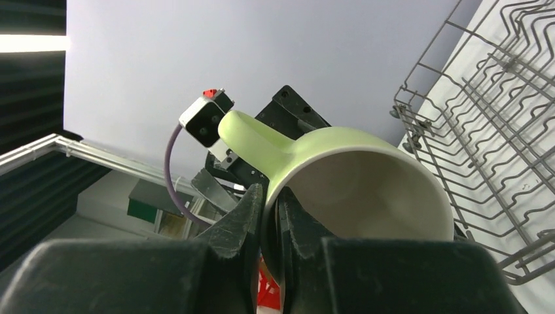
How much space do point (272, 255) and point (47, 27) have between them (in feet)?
10.55

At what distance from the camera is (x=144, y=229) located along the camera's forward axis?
145.50 inches

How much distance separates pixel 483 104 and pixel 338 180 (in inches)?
17.79

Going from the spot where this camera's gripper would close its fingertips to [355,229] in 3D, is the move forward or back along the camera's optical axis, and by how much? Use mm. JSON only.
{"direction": "forward", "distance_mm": 23}

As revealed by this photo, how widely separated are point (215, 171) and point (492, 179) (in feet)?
1.31

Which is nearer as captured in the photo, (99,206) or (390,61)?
(390,61)

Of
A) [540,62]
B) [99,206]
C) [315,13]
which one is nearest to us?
[540,62]

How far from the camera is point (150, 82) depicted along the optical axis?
0.76 meters

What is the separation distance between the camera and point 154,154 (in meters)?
0.86

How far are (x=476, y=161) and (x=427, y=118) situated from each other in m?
0.17

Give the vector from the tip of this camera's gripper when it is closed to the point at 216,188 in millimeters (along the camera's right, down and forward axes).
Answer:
(-54, 12, 124)

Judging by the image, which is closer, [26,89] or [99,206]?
[26,89]

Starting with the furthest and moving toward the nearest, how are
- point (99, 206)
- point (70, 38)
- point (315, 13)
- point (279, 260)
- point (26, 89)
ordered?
point (99, 206), point (26, 89), point (70, 38), point (315, 13), point (279, 260)

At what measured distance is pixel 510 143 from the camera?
397 mm

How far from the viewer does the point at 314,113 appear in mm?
269

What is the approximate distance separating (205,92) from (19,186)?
3.58m

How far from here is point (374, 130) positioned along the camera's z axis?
769 mm

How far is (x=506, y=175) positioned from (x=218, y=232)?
1.504 ft

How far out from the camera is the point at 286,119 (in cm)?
30.0

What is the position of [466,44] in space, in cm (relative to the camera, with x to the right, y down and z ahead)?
(39.7, -23.2, 58.3)

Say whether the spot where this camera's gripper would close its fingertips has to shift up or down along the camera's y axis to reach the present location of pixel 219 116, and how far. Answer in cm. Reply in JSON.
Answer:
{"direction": "up", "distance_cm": 6.1}

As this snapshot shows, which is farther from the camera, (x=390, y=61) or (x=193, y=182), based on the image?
(x=390, y=61)

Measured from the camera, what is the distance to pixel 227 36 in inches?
27.50

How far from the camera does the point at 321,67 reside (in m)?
0.71

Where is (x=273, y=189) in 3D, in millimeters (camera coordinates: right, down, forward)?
(-1, 13, 117)

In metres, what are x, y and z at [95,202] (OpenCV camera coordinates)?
(-2.293, 0.586, 3.594)

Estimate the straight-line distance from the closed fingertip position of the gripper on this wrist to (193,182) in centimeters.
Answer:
15.4
